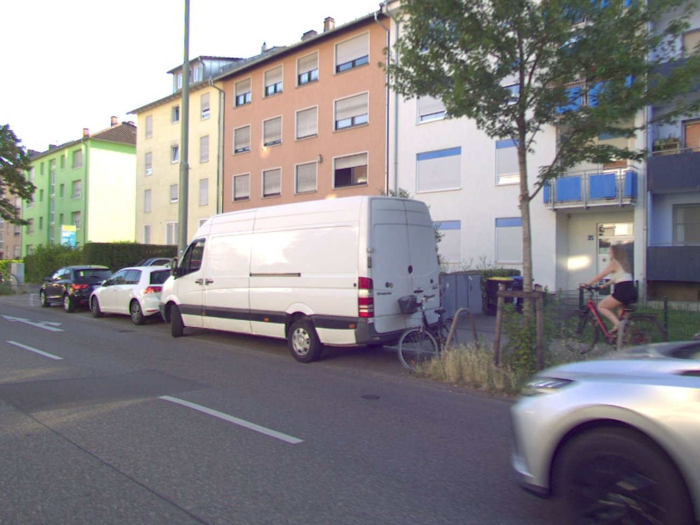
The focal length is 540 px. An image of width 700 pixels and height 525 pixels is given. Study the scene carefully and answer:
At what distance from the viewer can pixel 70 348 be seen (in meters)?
10.4

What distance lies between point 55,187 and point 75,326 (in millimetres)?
45116

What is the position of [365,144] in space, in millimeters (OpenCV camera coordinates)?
(744, -5284, 24480)

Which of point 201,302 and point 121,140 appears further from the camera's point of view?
point 121,140

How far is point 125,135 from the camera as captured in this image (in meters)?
52.4

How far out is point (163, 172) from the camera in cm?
3846

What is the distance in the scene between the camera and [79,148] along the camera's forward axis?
4929 cm

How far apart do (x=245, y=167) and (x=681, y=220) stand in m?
22.7

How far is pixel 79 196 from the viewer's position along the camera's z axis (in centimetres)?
4984

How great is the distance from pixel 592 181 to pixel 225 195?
71.0 feet

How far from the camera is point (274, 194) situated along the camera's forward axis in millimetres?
29529

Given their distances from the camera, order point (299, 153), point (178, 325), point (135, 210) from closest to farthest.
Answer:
point (178, 325) < point (299, 153) < point (135, 210)

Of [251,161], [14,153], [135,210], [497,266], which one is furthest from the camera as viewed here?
[135,210]

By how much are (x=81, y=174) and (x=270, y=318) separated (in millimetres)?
46442

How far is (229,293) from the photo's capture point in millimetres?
10199

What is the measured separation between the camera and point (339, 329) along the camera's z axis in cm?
809

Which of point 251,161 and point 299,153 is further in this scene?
point 251,161

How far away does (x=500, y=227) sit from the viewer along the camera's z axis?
1959 cm

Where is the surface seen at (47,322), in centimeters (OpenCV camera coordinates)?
(-846, 163, 1554)

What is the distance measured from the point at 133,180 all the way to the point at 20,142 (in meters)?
14.9

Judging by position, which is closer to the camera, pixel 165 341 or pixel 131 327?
pixel 165 341

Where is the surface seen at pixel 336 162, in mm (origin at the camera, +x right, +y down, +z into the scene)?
(-651, -4740, 25991)

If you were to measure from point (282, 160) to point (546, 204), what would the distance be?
15.5 meters
